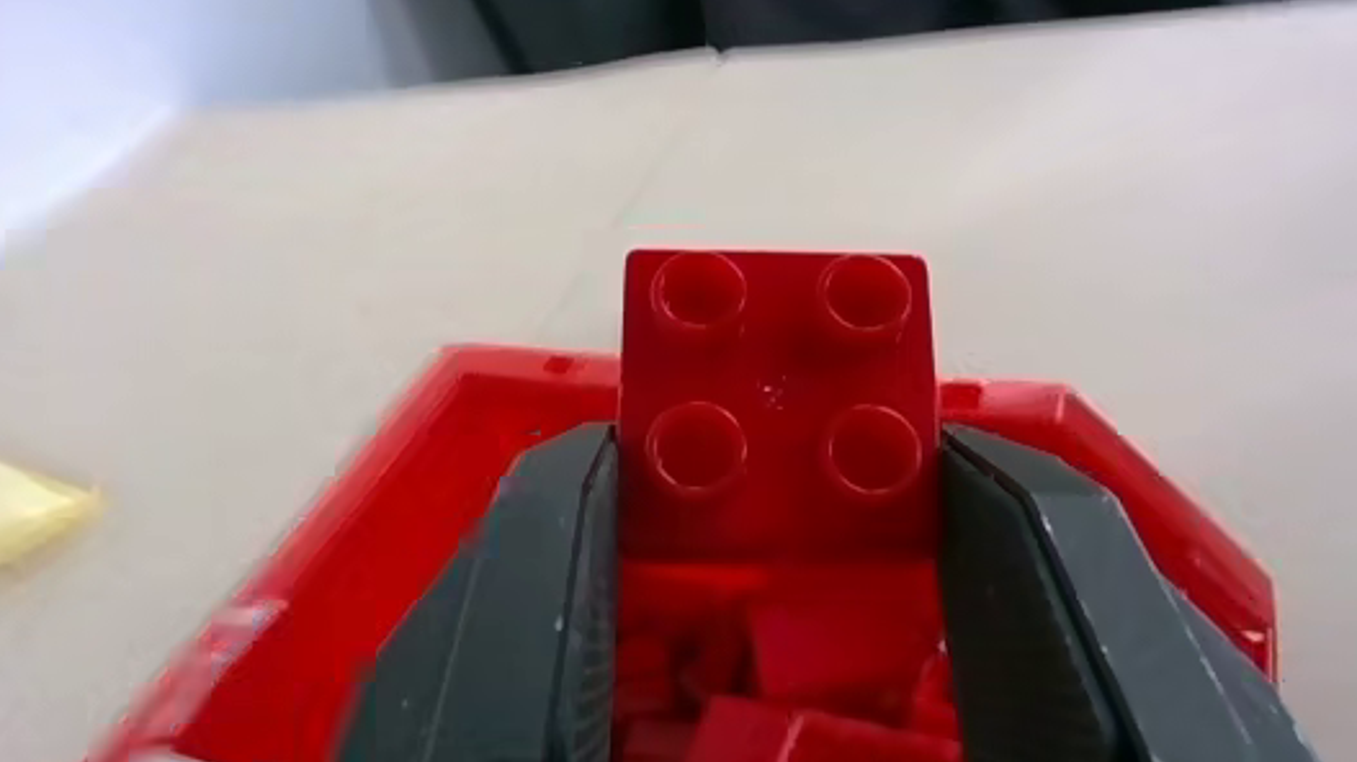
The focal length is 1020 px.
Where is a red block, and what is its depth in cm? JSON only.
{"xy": [776, 379], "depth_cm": 10.0}
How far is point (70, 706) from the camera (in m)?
0.305
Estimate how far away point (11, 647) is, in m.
0.334
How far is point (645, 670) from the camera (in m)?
0.225
